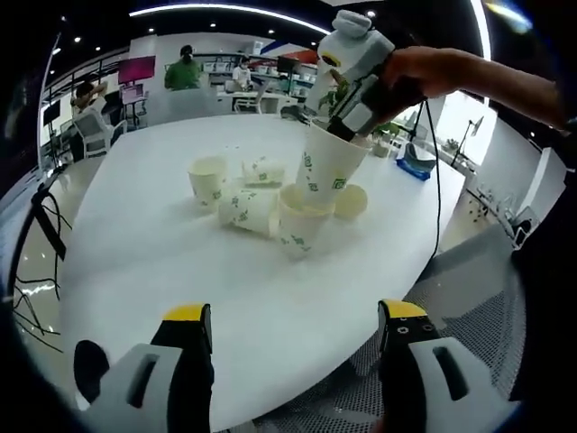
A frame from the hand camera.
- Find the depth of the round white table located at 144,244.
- Approximately 23.6 centimeters
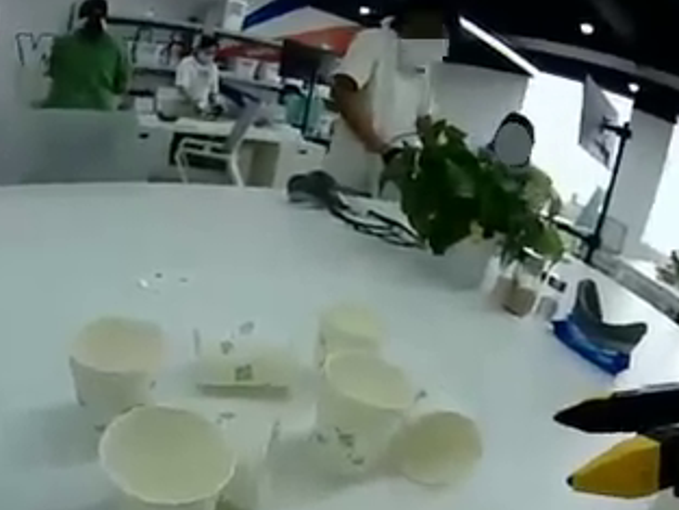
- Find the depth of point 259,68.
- Approximately 520.0 centimeters
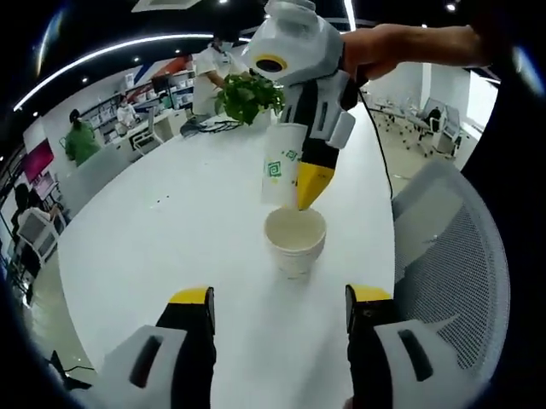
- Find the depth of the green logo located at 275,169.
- Approximately 18.1 centimeters
